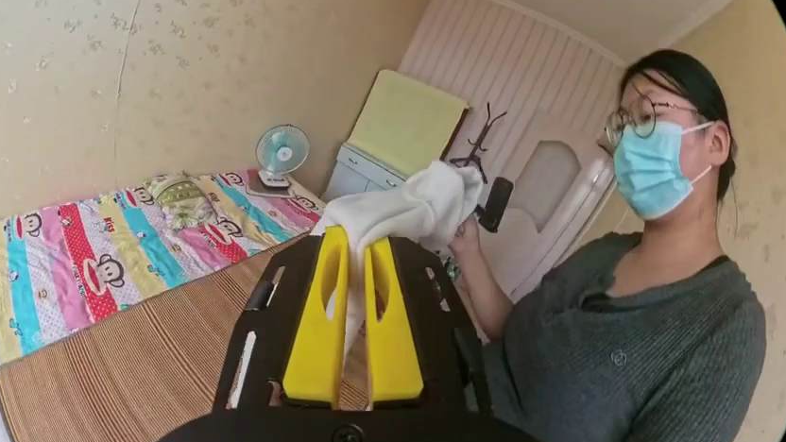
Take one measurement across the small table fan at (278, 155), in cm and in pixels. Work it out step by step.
Real span: about 28.4 cm
Endpoints: (257, 142), (299, 167)
Span in the image = sqrt((299 - 257)^2 + (167 - 142)^2) = 49 px
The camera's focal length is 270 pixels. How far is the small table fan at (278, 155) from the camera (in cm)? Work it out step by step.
Distance = focal length * real span / span in the image = 270 * 28.4 / 49 = 156.5 cm
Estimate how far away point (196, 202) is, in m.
1.097
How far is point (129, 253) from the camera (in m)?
0.746
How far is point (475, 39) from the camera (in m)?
1.948
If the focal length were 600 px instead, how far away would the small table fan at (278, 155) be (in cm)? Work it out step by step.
Distance = focal length * real span / span in the image = 600 * 28.4 / 49 = 347.8 cm
